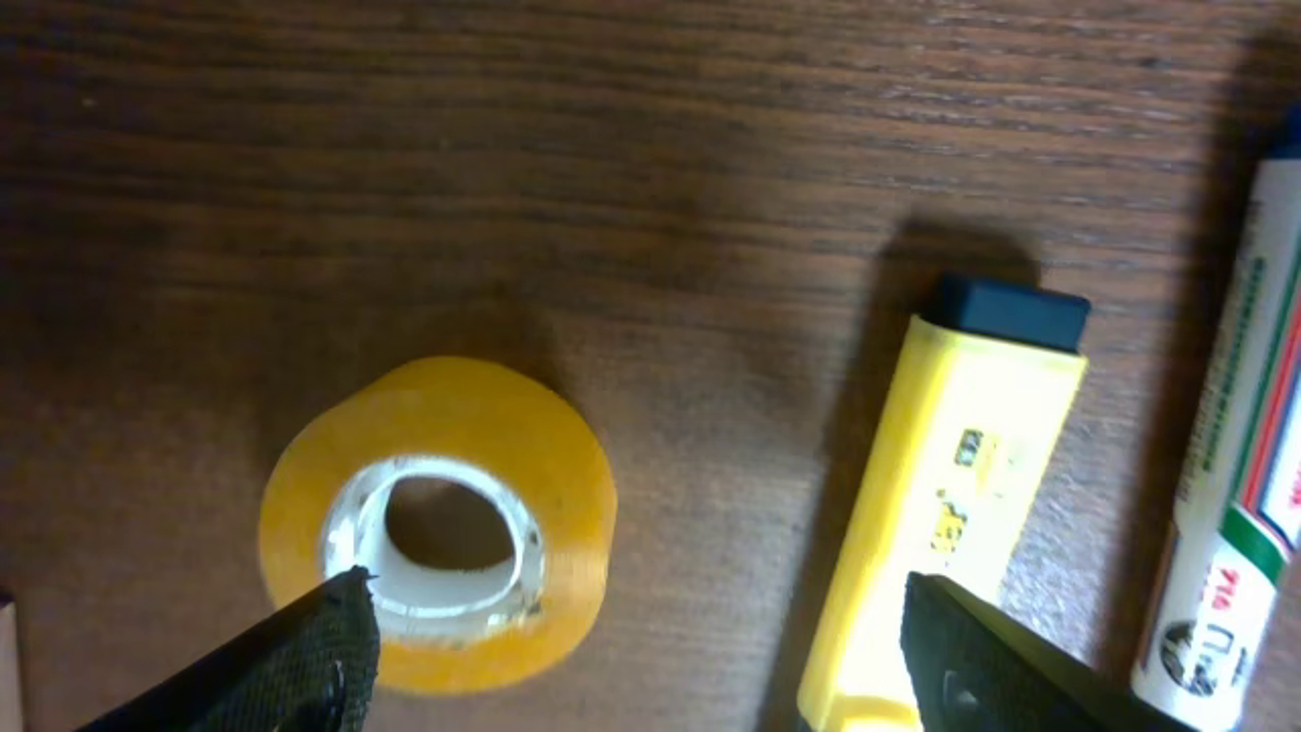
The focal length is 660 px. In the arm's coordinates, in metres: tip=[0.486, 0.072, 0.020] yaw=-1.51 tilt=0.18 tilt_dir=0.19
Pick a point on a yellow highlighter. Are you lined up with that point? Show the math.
Yellow highlighter: at (990, 362)
Going straight down, the gripper lands at: (648, 517)
Error right in the picture ≈ 0.050 m
Error up in the picture ≈ 0.033 m
Picture right, in the arm's axes = (cos(yaw), sin(yaw)) = (cos(-1.51), sin(-1.51)) = (0.061, -0.998)
Picture up, in the arm's axes = (-sin(yaw), cos(yaw)) = (0.998, 0.061)
Move = error right * picture right + error up * picture up = 0.050 * (0.061, -0.998) + 0.033 * (0.998, 0.061) = (0.036, -0.048) m
New position = tip + move = (0.486, 0.072) + (0.036, -0.048) = (0.522, 0.024) m
Length of the move = sqrt(0.036^2 + (-0.048)^2) = 0.060 m
Lined up (within 0.02 m)? 0.060 >= 0.02, so no
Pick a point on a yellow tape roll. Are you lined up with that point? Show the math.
Yellow tape roll: at (454, 419)
Going straight down, the gripper lands at: (648, 517)
Error right in the picture ≈ -0.029 m
Error up in the picture ≈ 0.024 m
Picture right, in the arm's axes = (cos(yaw), sin(yaw)) = (cos(-1.51), sin(-1.51)) = (0.061, -0.998)
Picture up, in the arm's axes = (-sin(yaw), cos(yaw)) = (0.998, 0.061)
Move = error right * picture right + error up * picture up = -0.029 * (0.061, -0.998) + 0.024 * (0.998, 0.061) = (0.022, 0.030) m
New position = tip + move = (0.486, 0.072) + (0.022, 0.030) = (0.508, 0.102) m
Length of the move = sqrt(0.022^2 + 0.030^2) = 0.037 m
Lined up (within 0.02 m)? 0.037 >= 0.02, so no
